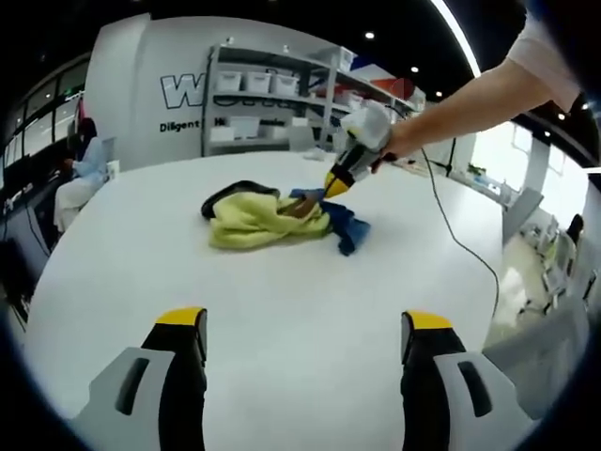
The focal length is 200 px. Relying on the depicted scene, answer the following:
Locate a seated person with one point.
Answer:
(85, 159)

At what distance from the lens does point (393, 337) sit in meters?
0.186

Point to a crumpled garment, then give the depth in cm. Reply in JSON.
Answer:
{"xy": [267, 219], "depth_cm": 31.9}

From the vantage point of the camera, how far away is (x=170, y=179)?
22.17 inches

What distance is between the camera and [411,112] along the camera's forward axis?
12.830 ft

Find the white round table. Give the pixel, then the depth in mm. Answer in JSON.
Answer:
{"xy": [281, 282], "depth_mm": 252}

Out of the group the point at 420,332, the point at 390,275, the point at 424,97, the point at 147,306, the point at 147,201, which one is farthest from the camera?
the point at 424,97

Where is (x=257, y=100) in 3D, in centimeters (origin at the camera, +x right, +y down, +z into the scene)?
(-65.1, -173.7, 233.0)

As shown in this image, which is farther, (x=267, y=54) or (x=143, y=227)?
(x=267, y=54)

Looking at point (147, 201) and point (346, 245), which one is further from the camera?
point (147, 201)

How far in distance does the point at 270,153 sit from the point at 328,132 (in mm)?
1989

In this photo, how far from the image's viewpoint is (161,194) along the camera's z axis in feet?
1.503

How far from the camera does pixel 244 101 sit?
2.246 meters

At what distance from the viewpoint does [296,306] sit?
0.720 ft

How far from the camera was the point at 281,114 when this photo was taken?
2633 millimetres

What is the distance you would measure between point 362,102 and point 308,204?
318.8cm

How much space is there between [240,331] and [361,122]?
0.335 meters

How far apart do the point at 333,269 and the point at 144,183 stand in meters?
0.689

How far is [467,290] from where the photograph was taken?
25.0 cm

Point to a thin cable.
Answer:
(460, 244)

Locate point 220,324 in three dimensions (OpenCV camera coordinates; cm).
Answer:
(-9.1, 10.7, 18.1)
